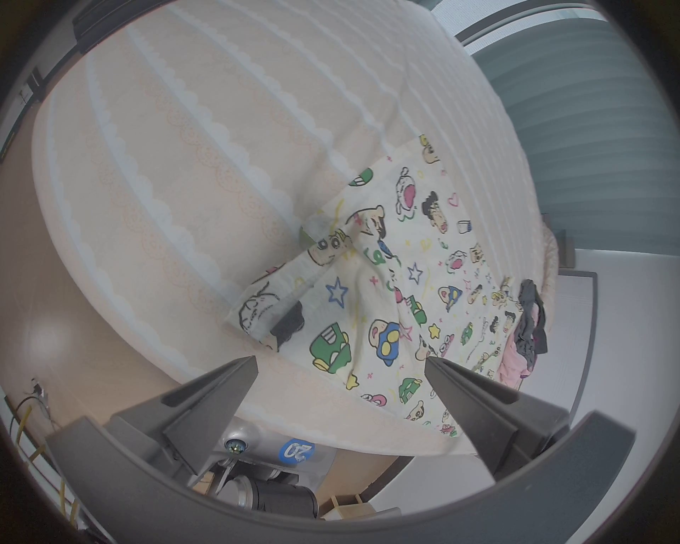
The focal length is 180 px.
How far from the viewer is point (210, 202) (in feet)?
0.389

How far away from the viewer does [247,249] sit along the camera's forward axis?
0.133m

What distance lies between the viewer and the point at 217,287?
0.124m

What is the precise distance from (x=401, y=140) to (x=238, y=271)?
0.793 ft

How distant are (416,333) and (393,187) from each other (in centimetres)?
16.5

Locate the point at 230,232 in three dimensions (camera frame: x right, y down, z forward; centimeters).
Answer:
(-8.4, -3.0, 12.7)

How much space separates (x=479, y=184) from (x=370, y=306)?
0.368 m

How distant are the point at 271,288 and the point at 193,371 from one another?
103 mm

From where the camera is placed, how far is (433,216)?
0.228 meters

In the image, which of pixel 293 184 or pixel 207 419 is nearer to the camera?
pixel 207 419

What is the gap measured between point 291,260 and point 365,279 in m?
0.067

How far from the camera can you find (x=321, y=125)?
0.154 m

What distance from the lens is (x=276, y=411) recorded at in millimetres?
150

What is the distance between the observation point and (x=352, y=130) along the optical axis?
0.169 meters

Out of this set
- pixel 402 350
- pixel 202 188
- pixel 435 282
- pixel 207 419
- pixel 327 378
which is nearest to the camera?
pixel 207 419

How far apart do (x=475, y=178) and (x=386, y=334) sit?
360mm

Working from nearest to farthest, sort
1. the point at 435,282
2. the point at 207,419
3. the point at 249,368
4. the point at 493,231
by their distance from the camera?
1. the point at 207,419
2. the point at 249,368
3. the point at 435,282
4. the point at 493,231

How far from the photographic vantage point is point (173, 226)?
10.7 cm

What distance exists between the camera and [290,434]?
16.5 cm

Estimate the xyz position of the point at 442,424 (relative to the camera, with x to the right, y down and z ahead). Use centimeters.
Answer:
(21.9, 32.3, 28.8)

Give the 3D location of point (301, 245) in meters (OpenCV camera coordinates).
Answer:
(-0.032, -0.023, 0.152)

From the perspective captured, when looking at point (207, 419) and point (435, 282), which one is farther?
point (435, 282)
